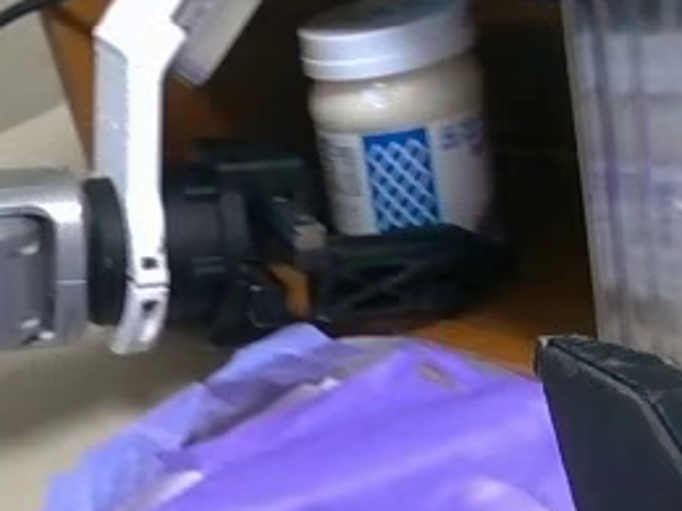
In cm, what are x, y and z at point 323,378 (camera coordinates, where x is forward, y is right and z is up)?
(23.5, -0.4, -2.8)

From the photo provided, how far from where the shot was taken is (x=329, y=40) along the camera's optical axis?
305mm

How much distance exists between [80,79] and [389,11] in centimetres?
11.9

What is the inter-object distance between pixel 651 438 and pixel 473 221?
0.810 ft

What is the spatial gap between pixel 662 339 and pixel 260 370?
0.09m

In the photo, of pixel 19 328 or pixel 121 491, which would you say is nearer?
pixel 121 491

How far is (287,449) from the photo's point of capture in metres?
0.21

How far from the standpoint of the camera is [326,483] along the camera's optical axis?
0.20 meters

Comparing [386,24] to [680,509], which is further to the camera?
[386,24]

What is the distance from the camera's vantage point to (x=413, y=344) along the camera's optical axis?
244 millimetres

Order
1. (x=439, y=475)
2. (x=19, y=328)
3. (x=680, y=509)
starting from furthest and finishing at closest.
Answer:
(x=19, y=328)
(x=439, y=475)
(x=680, y=509)

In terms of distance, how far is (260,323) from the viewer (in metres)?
0.31

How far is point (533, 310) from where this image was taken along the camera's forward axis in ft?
1.08

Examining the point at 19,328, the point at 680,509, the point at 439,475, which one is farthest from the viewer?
the point at 19,328

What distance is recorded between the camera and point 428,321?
0.33 m

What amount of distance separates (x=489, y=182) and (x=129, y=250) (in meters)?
0.12

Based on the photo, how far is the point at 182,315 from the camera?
30.4 centimetres

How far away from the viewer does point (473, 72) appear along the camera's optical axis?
32.3 centimetres

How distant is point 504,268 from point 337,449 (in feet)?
0.49

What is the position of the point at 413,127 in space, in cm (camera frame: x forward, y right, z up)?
(31.6, 2.0, 3.8)

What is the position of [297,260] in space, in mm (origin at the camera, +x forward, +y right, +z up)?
(302, -13, -2)

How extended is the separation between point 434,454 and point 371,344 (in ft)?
0.16
